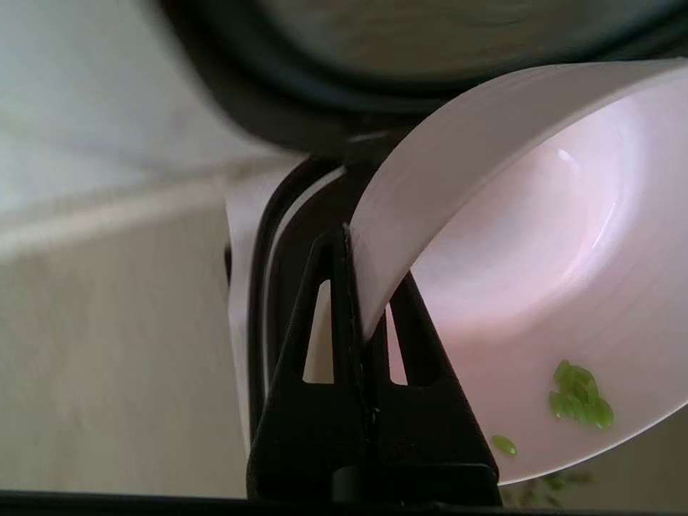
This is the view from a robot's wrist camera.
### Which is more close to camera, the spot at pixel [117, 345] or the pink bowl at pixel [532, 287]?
The pink bowl at pixel [532, 287]

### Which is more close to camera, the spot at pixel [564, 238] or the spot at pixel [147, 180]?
The spot at pixel [564, 238]

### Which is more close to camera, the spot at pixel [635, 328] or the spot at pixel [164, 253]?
The spot at pixel [635, 328]

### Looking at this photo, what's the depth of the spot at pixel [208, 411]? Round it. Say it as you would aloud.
Thirty-eight centimetres

